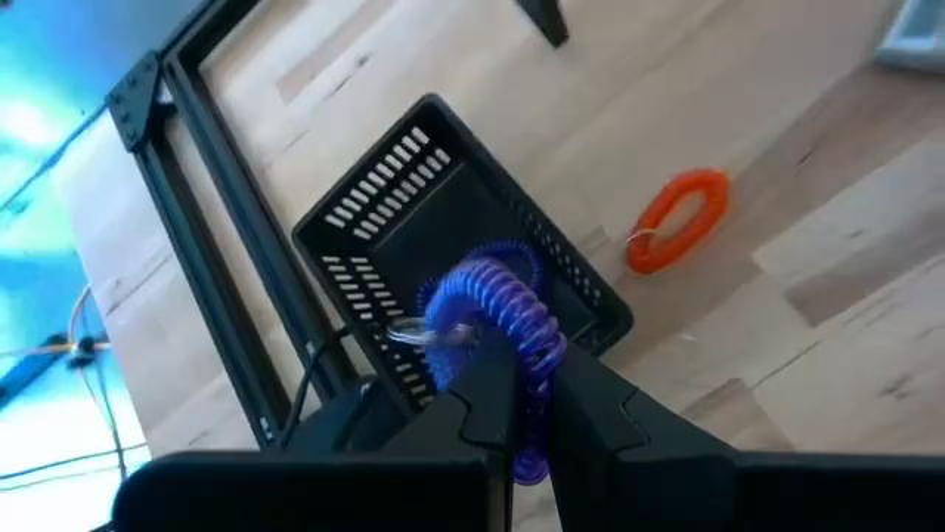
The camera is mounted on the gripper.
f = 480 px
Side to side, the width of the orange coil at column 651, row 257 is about 0.030 m.
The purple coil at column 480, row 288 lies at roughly 0.103 m from the camera.
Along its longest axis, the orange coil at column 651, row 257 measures 0.066 m.
